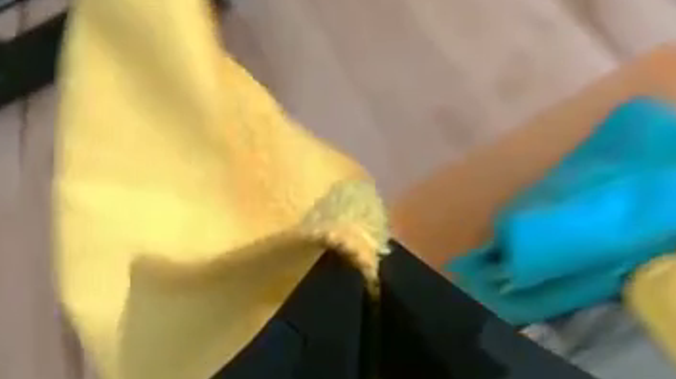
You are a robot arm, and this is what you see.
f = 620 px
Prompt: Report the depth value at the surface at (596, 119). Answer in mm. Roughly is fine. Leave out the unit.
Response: 387

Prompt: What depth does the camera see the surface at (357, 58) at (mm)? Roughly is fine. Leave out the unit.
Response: 471

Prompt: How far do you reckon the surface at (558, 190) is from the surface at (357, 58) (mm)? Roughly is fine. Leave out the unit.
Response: 204

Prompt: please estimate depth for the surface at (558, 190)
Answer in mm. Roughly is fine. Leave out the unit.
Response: 323

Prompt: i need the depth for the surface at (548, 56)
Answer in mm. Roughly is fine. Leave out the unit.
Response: 423

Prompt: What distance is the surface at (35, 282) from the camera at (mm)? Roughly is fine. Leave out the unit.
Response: 442

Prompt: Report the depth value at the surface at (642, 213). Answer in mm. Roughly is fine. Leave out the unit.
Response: 290

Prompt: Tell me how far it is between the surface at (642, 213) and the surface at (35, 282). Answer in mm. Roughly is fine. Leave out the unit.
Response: 393

